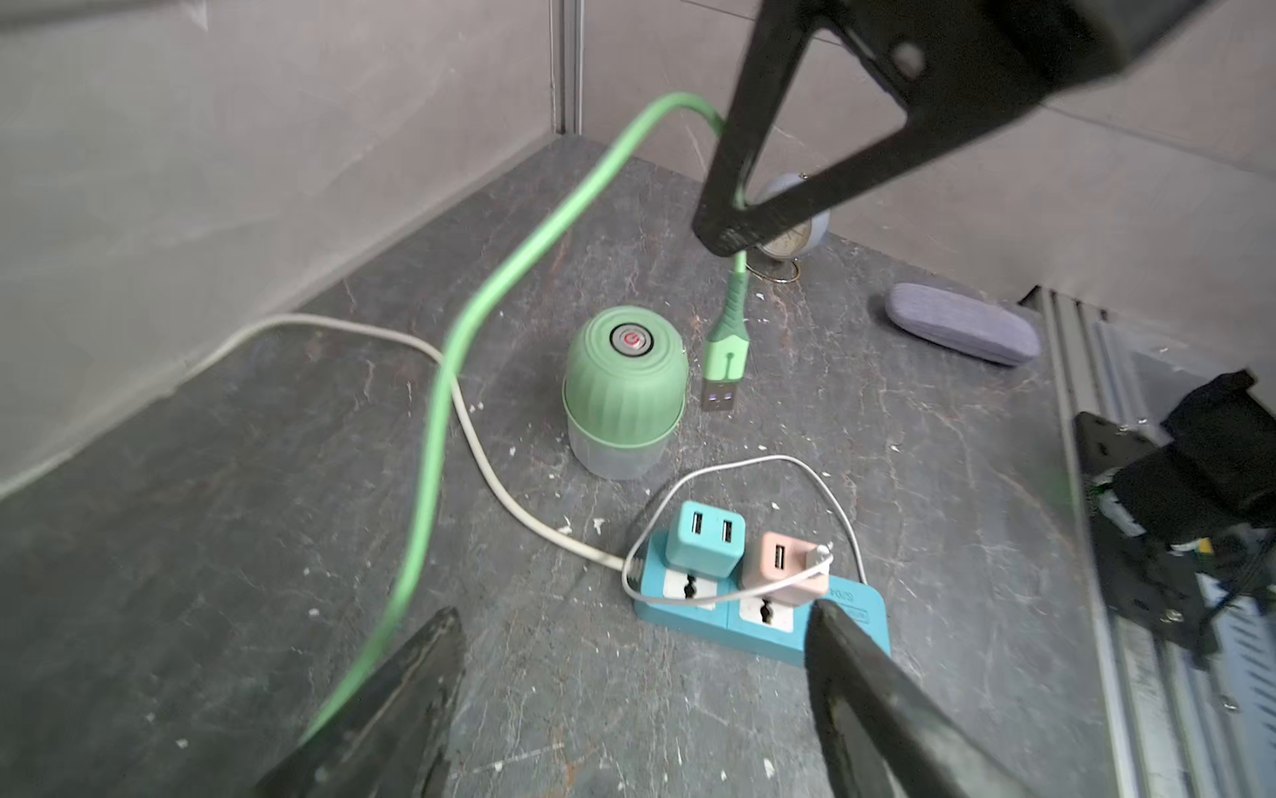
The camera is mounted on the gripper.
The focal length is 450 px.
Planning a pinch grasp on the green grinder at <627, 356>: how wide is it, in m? 0.082
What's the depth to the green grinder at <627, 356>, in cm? 28.4
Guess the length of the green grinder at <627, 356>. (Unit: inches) 4.8
